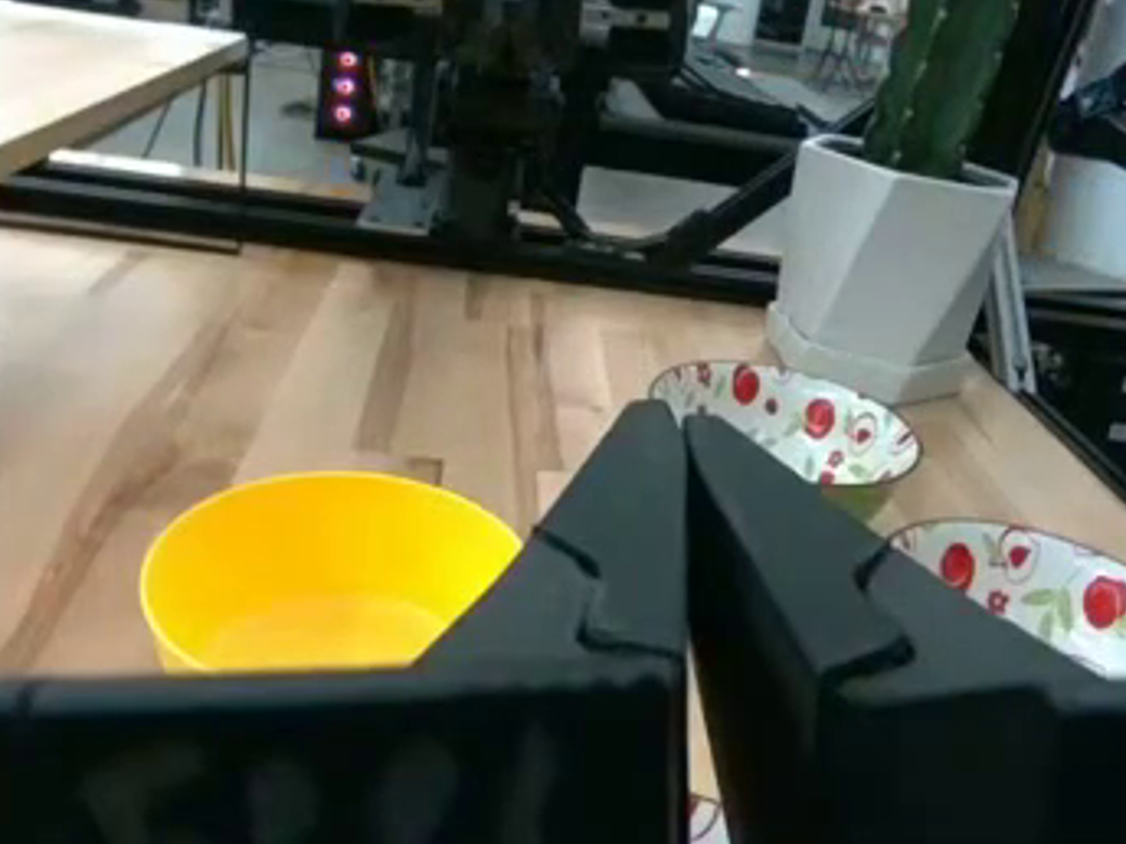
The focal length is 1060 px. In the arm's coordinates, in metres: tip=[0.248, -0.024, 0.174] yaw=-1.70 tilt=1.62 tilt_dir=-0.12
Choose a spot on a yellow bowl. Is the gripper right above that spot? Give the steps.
Yellow bowl: at (312, 574)
Where the gripper would land: below the picture
Error right in the picture ≈ -0.090 m
Error up in the picture ≈ 0.251 m
Picture right, in the arm's axes = (cos(yaw), sin(yaw)) = (cos(-1.70), sin(-1.70)) = (-0.129, -0.992)
Picture up, in the arm's axes = (-sin(yaw), cos(yaw)) = (0.992, -0.129)
Move = error right × picture right + error up × picture up = -0.090 × (-0.129, -0.992) + 0.251 × (0.992, -0.129) = (0.261, 0.057) m
Goal = tip + move = (0.248, -0.024) + (0.261, 0.057) = (0.509, 0.033) m
Distance to move = √(0.261² + 0.057²) = 0.267 m
Lined up (within 0.02 m)? 0.267 ≥ 0.02, so no
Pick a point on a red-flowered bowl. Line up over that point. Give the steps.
Red-flowered bowl: at (1114, 619)
Where the gripper would land: below the picture
Error right in the picture ≈ 0.204 m
Error up in the picture ≈ 0.231 m
Picture right, in the arm's axes = (cos(yaw), sin(yaw)) = (cos(-1.70), sin(-1.70)) = (-0.129, -0.992)
Picture up, in the arm's axes = (-sin(yaw), cos(yaw)) = (0.992, -0.129)
Move = error right × picture right + error up × picture up = 0.204 × (-0.129, -0.992) + 0.231 × (0.992, -0.129) = (0.203, -0.232) m
Goal = tip + move = (0.248, -0.024) + (0.203, -0.232) = (0.451, -0.256) m
Distance to move = √(0.203² + (-0.232)²) = 0.308 m
Lined up already (within 0.02 m)? 0.308 ≥ 0.02, so no
